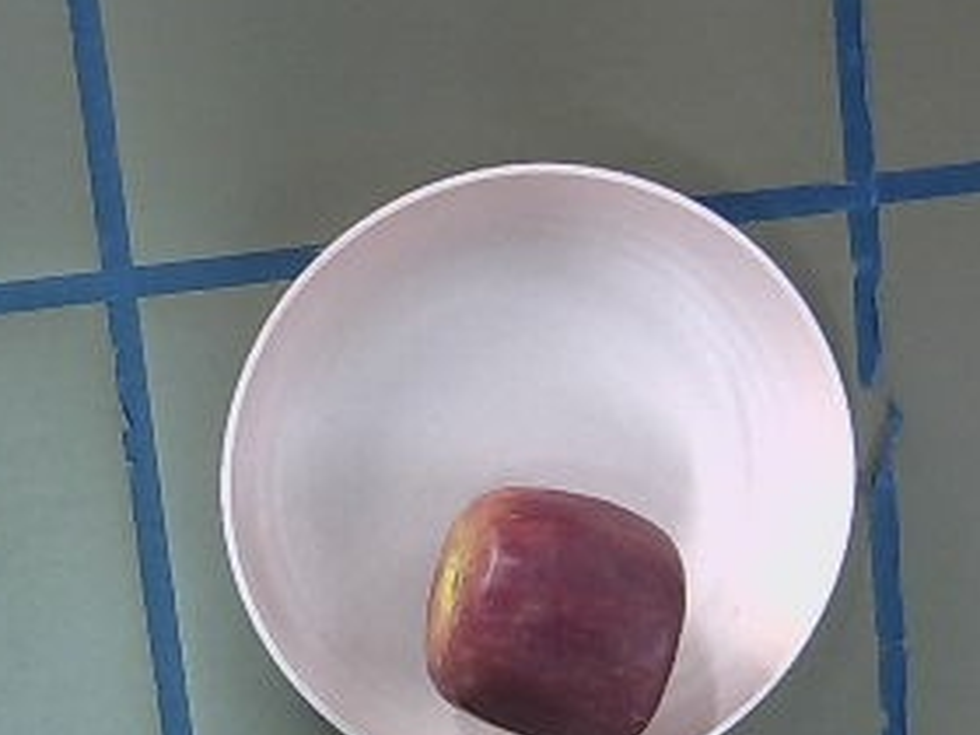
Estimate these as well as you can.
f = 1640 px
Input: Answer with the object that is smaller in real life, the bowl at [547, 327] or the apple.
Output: apple
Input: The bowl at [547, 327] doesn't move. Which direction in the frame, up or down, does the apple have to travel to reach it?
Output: up
